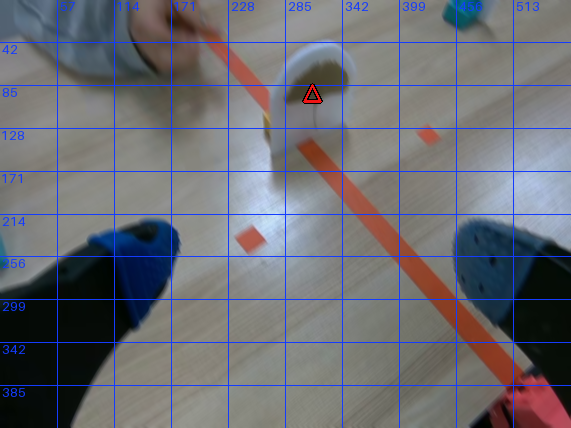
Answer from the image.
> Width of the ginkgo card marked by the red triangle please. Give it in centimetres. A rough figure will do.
8
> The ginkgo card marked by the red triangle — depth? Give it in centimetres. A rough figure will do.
30
